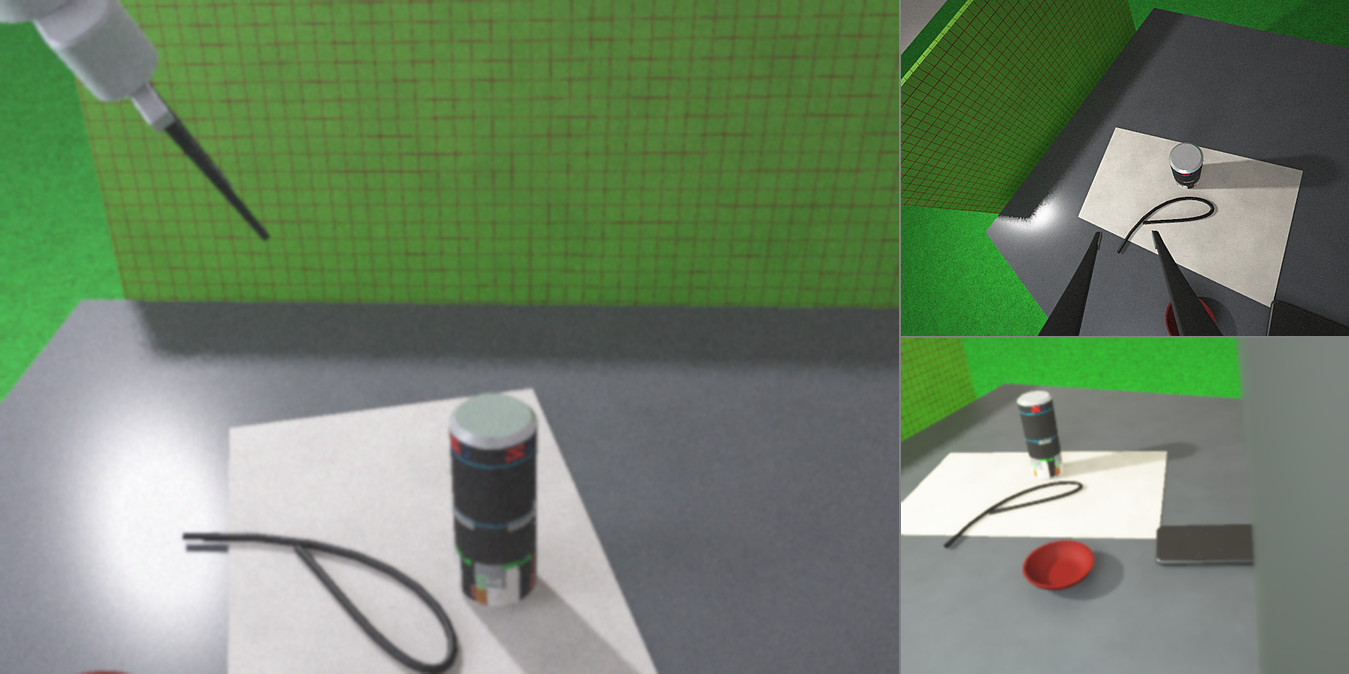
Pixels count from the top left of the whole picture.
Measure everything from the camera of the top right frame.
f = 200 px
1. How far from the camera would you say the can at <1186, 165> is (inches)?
12.1 inches from the camera.
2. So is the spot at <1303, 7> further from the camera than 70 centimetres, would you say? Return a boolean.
True
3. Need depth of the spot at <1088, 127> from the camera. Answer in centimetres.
I'd estimate 55.6 centimetres.
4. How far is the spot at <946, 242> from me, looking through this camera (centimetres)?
I'd say 156.0 centimetres.
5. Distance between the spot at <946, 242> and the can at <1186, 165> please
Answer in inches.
approx 81.0 inches
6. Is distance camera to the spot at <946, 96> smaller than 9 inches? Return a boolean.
False
